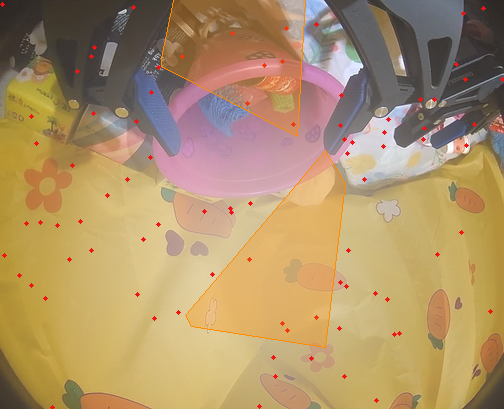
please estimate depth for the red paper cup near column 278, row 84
It's roughly 8.4 inches from the lens.

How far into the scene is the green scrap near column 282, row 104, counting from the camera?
Around 11.6 inches.

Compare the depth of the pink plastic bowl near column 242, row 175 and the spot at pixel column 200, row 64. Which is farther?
The more distant is the pink plastic bowl near column 242, row 175.

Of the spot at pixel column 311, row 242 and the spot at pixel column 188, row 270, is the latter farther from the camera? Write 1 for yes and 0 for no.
0

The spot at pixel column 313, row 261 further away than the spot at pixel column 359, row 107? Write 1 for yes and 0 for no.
1

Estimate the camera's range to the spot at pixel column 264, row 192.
I'd say 12.9 inches.

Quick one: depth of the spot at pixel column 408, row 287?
That's 13.0 inches.

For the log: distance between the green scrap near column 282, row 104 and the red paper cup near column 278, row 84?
Approximately 3.3 inches.

